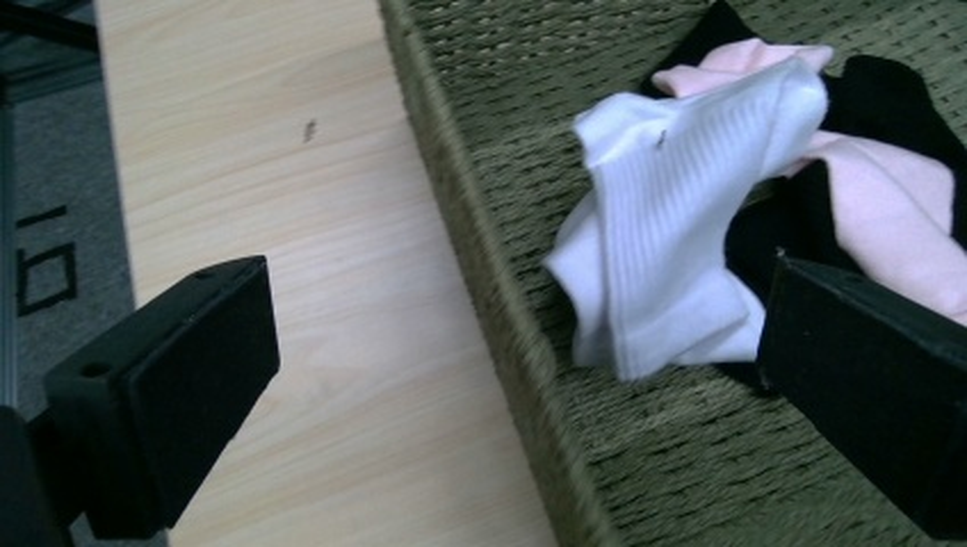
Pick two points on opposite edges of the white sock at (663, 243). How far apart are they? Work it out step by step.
Physical span ≈ 12.3 cm
Edge pixels: (625, 378), (707, 93)
Span in pixels = √((707 - 625)² + (378 - 93)²) = 297 px
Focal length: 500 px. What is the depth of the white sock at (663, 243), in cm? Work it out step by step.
Distance = focal length · physical span / span in pixels = 500 · 12.3 / 297 = 20.7 cm
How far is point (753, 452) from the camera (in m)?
0.218
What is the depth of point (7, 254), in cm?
95.3
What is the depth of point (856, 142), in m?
0.237
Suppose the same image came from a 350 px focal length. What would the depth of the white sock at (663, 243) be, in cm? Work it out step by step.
Distance = focal length · physical span / span in pixels = 350 · 12.3 / 297 = 14.5 cm
